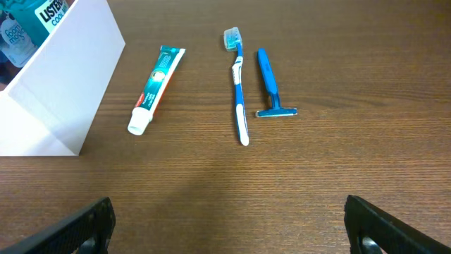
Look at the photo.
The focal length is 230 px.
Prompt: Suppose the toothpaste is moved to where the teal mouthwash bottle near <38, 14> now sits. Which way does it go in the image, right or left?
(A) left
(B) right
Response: A

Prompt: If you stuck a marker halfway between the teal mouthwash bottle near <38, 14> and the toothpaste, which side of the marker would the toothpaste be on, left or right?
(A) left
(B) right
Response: B

